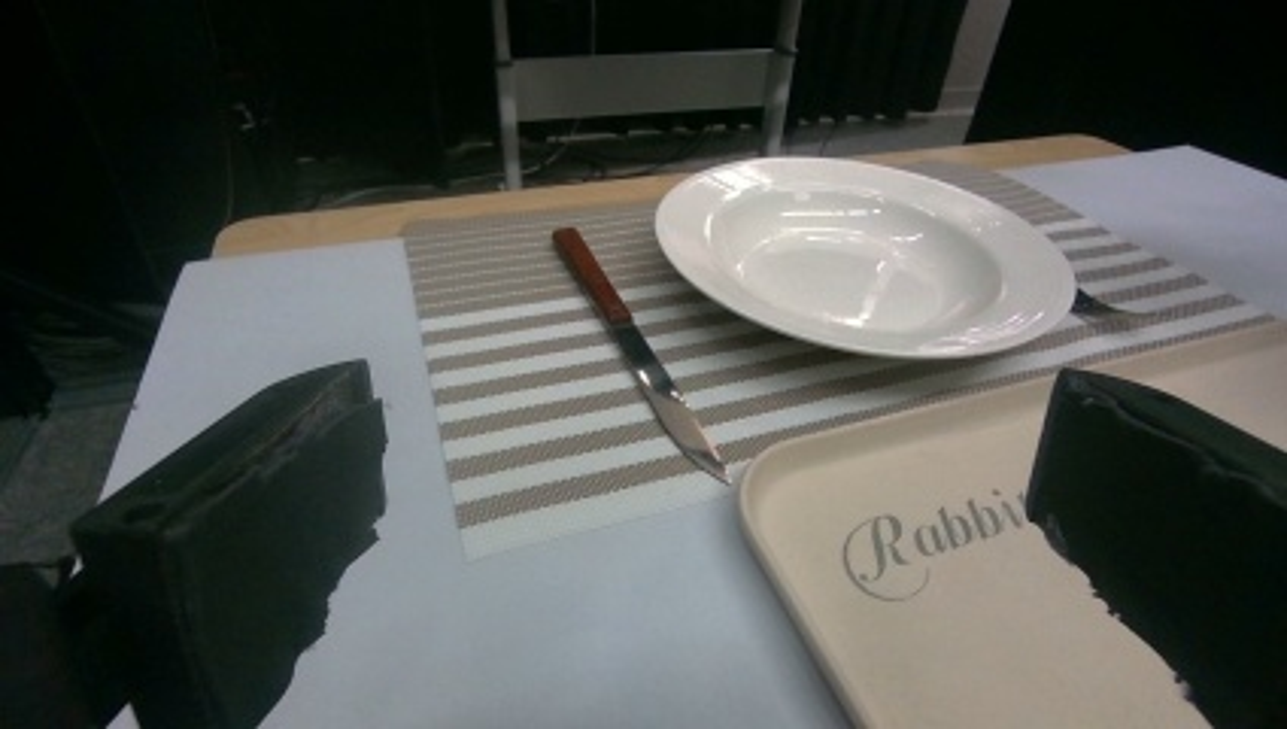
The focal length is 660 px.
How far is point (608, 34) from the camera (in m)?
1.923
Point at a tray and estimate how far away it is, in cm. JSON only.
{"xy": [939, 605], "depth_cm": 21.5}
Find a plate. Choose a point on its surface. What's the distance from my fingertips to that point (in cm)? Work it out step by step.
Where the fingertips would meet: pixel (699, 409), depth ≈ 11.4 cm
Plate: pixel (866, 253), depth ≈ 39.3 cm
Ahead = object depth - fingertip depth = 39.3 - 11.4 = 27.9 cm
Right of the fingertips ≈ 12.3 cm
Down from the fingertips ≈ -7.4 cm
Distance = √(ahead² + right² + down²) = √(27.9² + 12.3² + (-7.4)²) = 31.4 cm
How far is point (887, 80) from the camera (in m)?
2.465
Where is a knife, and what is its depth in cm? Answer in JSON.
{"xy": [632, 344], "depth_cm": 31.6}
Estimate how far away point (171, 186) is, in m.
1.165
